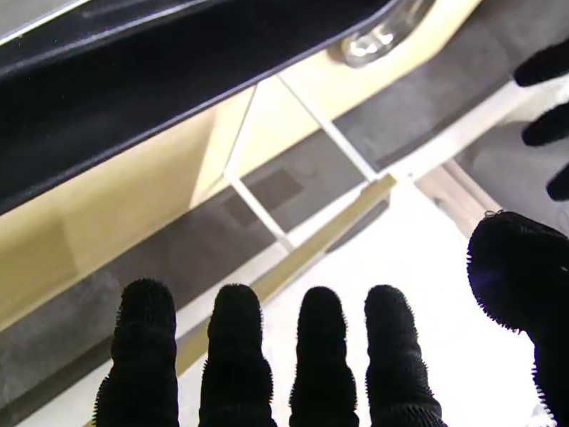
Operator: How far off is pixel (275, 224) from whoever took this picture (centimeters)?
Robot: 52.7
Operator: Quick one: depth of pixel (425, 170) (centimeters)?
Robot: 71.0
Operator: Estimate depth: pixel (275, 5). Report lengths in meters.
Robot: 0.274
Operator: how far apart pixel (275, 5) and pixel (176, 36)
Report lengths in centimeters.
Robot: 7.5
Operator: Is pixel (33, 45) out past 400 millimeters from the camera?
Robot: no
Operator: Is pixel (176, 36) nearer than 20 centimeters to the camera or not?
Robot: no
